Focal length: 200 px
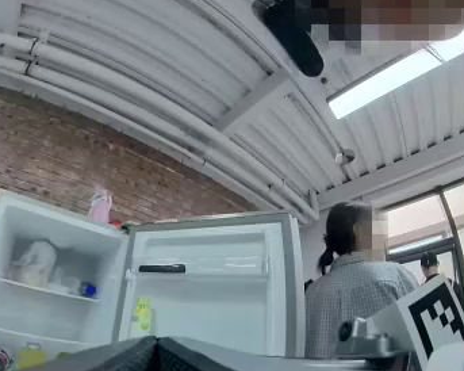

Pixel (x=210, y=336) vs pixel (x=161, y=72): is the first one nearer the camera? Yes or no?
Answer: Yes
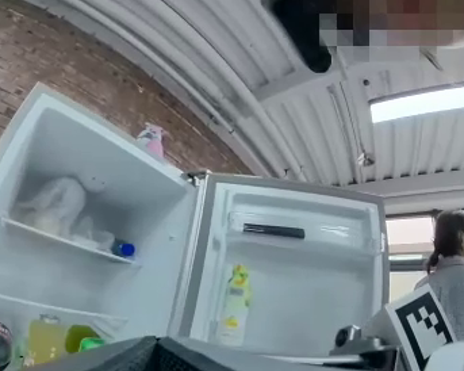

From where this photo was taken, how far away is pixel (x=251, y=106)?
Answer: Roughly 165.2 cm
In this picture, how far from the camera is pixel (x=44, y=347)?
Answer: Roughly 24.5 cm
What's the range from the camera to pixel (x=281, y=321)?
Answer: Roughly 38.1 cm
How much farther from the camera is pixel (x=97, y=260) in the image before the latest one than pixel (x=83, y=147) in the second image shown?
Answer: 34.3 cm
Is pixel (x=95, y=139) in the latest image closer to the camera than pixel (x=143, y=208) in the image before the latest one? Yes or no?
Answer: Yes
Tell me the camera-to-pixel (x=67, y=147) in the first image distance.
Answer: Roughly 112.9 cm
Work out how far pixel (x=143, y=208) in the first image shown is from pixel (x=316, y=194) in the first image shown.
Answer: Roughly 261.4 cm
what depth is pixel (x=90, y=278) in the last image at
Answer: Roughly 59.7 cm
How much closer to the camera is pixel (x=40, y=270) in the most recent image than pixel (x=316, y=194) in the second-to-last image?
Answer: 274.7 cm
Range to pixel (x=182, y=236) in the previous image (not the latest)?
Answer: Roughly 55.2 cm
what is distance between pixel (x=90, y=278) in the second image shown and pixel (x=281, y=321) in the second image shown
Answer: Roughly 69.2 cm
